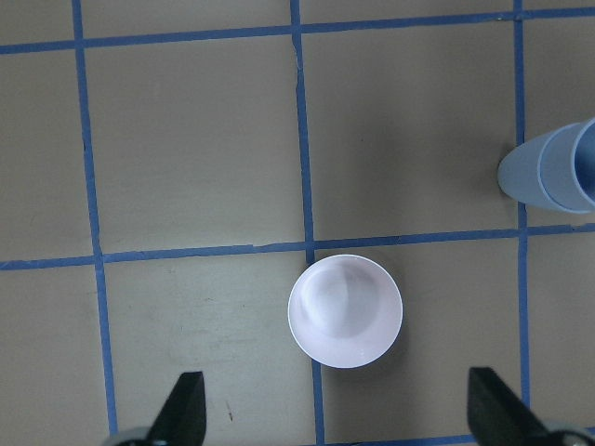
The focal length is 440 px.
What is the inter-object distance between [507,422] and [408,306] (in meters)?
0.386

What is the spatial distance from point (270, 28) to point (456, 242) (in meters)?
0.308

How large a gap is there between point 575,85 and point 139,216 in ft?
1.614

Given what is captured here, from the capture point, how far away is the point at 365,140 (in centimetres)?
47.3

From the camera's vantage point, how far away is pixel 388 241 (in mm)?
483

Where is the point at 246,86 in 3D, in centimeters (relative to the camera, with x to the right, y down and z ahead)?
(-6.3, -14.5, 46.7)

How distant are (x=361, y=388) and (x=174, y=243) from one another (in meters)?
0.268

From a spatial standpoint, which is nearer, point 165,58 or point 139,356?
point 165,58

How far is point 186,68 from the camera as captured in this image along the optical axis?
46.5 centimetres

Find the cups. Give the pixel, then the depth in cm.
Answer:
(557, 172), 34.8 cm

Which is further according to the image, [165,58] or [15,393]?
[15,393]

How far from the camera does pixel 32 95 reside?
46.8 centimetres

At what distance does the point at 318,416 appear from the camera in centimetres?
49.7

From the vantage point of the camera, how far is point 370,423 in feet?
1.643

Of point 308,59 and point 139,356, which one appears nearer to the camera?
point 308,59

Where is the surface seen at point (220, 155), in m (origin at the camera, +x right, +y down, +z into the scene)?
(-0.092, -0.072, 0.475)

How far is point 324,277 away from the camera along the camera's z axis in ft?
1.569

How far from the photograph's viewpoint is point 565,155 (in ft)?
1.113
